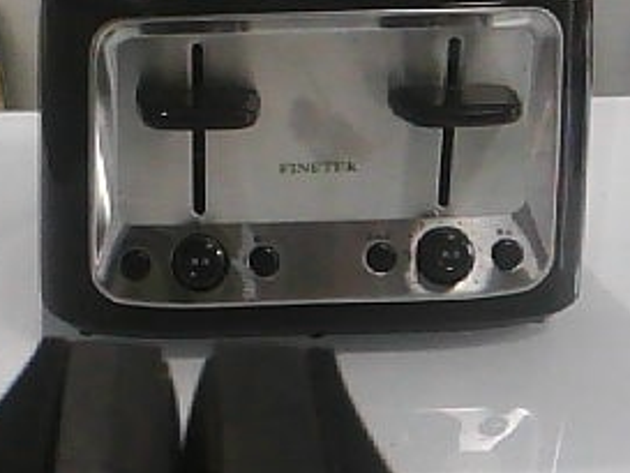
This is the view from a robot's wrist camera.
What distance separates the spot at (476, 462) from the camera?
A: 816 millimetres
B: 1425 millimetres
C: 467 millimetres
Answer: C
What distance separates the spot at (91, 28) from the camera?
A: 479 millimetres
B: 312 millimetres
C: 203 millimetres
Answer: A
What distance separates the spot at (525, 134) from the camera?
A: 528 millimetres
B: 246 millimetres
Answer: A
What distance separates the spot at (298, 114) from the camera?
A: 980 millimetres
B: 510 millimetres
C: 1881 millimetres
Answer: B
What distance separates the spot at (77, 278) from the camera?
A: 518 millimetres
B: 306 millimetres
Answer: A
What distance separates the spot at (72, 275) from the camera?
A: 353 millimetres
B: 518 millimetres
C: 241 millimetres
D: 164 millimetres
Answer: B
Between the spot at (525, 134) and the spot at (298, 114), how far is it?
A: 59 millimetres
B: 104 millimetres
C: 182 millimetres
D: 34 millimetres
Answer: B
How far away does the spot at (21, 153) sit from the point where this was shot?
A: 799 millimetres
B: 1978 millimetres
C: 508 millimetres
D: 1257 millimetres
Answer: A
